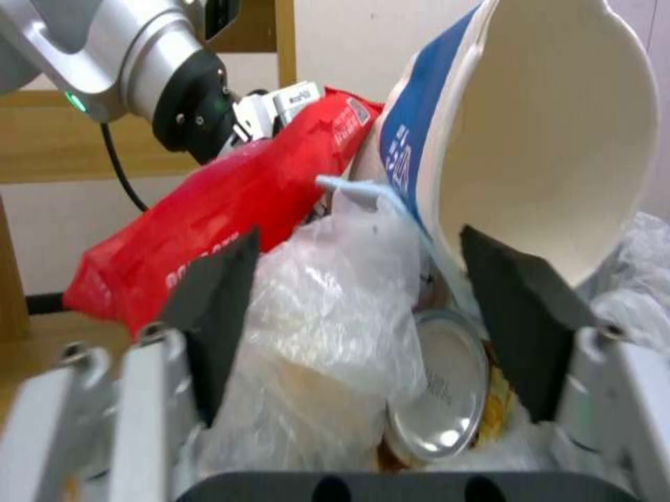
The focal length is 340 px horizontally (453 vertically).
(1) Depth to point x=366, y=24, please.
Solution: about 111.0 cm
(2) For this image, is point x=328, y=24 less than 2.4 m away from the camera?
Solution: yep
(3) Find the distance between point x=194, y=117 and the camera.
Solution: about 24.3 cm
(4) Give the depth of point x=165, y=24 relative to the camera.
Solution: about 23.2 cm
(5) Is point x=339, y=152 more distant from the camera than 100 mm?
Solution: yep
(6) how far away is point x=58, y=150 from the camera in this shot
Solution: about 44.9 cm
